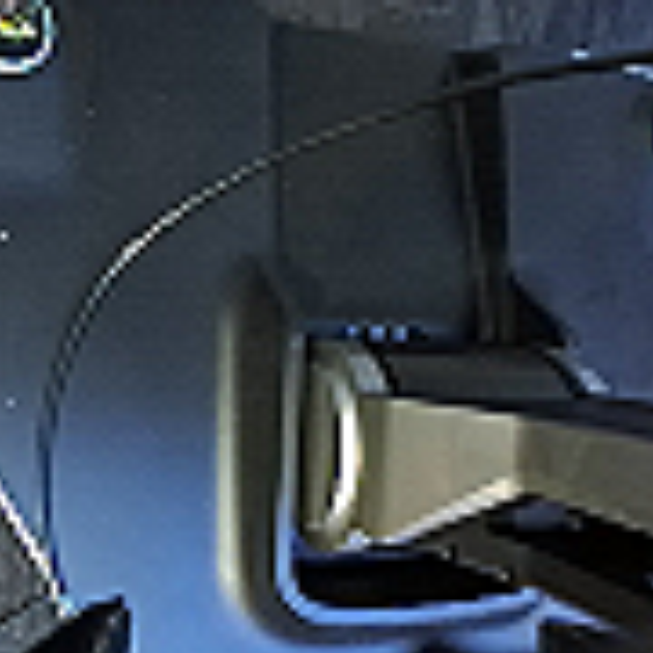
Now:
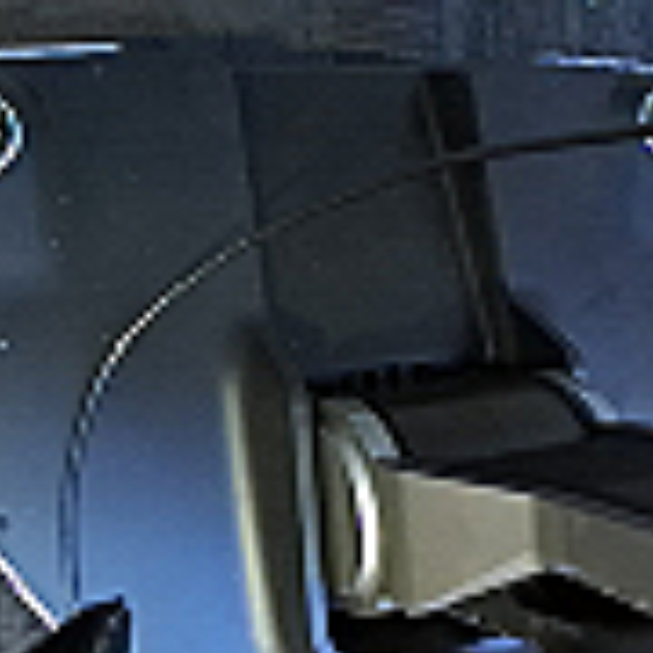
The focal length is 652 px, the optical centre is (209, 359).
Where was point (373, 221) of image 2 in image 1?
[388, 186]
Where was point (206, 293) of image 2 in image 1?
[216, 223]
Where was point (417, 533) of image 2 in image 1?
[397, 462]
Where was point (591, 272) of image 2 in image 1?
[595, 266]
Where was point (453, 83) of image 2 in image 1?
[483, 64]
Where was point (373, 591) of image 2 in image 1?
[344, 526]
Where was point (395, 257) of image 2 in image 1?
[405, 225]
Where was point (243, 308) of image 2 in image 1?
[250, 243]
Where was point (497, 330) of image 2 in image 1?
[496, 308]
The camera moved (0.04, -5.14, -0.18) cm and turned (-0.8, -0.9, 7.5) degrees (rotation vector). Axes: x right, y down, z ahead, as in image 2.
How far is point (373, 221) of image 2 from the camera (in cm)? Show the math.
Match in image 1: (388, 186)
Lens distortion: small
With the camera's turn undone = (388, 186) rotated by (0.8, 0.9, -7.5) degrees = (375, 153)
Parallax in y = 153 − 221 = -68 px
Pixels from centre = 153 − 359 = -206 px
Depth = (focal length × move down − pixels from centre × move ahead) ÷ parallax = (652 × (-5.14) − (-206) × (-0.18)) ÷ (-68) = (-3351.28 − 37.08) ÷ (-68) = -3388.36 ÷ (-68) = 49.8 cm
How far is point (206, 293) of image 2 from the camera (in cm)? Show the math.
Match in image 1: (216, 223)
Lens distortion: small
With the camera's turn undone = (216, 223) rotated by (0.8, 0.9, -7.5) degrees = (208, 213)
Parallax in y = 213 − 293 = -80 px
Pixels from centre = 213 − 359 = -146 px
Depth = (focal length × move down − pixels from centre × move ahead) ÷ parallax = (652 × (-5.14) − (-146) × (-0.18)) ÷ (-80) = (-3351.28 − 26.28) ÷ (-80) = -3377.56 ÷ (-80) = 42.2 cm
